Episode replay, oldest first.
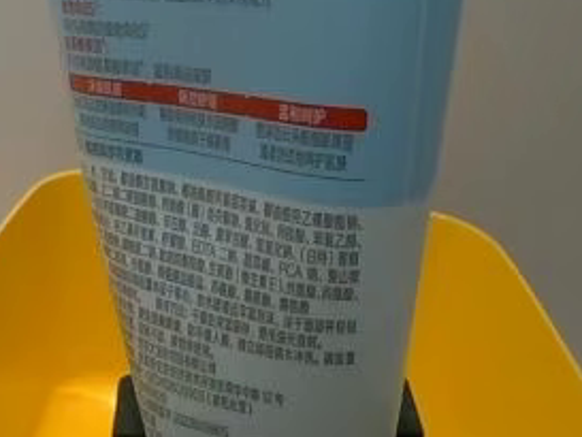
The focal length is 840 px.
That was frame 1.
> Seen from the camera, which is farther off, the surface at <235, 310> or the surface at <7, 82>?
the surface at <7, 82>
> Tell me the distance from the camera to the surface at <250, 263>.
12.2 centimeters
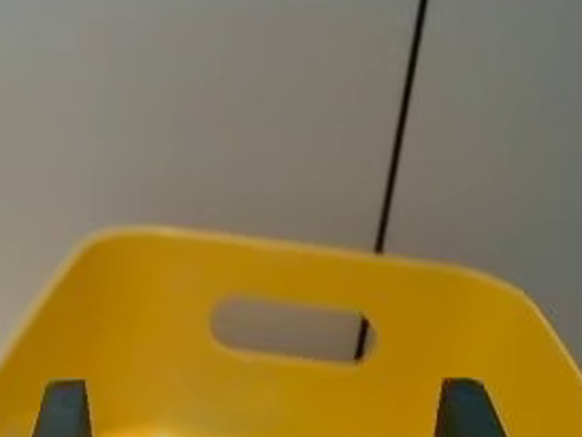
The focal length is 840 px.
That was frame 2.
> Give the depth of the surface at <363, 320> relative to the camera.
43.0 centimeters
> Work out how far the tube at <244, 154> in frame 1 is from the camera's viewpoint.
11.6 centimeters
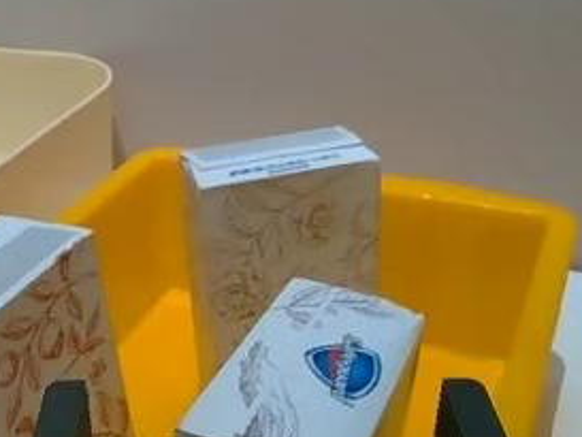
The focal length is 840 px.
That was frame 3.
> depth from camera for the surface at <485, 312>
33.0 centimeters
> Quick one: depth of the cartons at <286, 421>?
16.2 centimeters
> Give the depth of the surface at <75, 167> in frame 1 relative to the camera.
39.3 centimeters
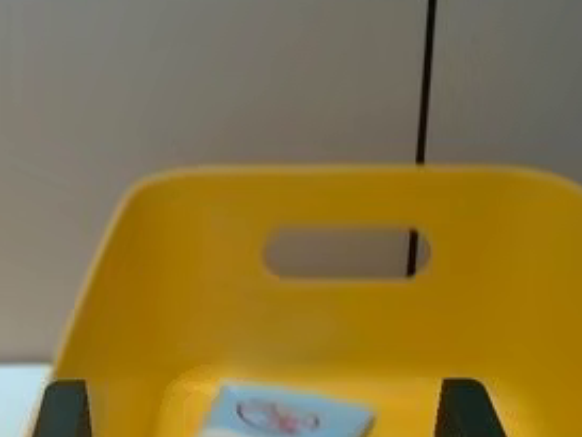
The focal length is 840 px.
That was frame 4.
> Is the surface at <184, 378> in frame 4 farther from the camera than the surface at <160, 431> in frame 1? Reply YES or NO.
YES
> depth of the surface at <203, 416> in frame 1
13.7 centimeters
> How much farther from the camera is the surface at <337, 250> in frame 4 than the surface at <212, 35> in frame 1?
32.1 centimeters
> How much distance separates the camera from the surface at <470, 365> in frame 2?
39.9 centimeters
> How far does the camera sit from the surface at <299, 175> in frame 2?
40.2 centimeters
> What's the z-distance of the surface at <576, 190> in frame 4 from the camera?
37.4 centimeters
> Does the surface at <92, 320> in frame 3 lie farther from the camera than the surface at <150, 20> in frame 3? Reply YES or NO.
NO
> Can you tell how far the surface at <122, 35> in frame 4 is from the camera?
37.6 centimeters
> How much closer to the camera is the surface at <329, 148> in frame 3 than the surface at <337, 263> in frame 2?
11.6 centimeters
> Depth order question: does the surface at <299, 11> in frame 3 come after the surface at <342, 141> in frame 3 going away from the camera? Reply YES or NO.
YES
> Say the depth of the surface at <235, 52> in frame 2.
38.0 centimeters
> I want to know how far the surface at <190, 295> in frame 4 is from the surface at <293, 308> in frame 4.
5.2 centimeters
